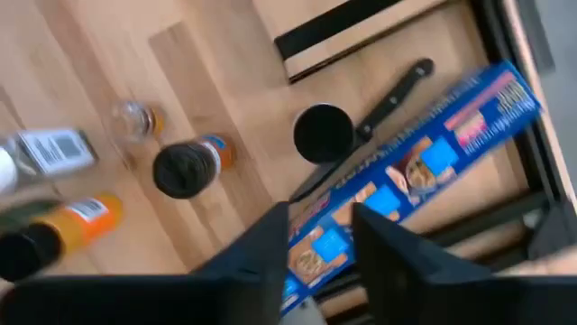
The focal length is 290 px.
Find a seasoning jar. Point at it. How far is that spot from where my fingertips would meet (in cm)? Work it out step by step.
Where the fingertips would meet: at (322, 213), depth: about 10.9 cm
Seasoning jar: at (191, 162), depth: about 22.0 cm
Forward = object depth - fingertip depth = 22.0 - 10.9 = 11.1 cm
Right of the fingertips: about -8.8 cm
Down from the fingertips: about -2.0 cm
Straight-line distance = sqrt(forward^2 + right^2 + down^2) = sqrt(11.1^2 + (-8.8)^2 + (-2.0)^2) = 14.3 cm
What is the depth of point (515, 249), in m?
0.33
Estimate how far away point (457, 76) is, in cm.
30.9
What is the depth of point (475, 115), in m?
0.26
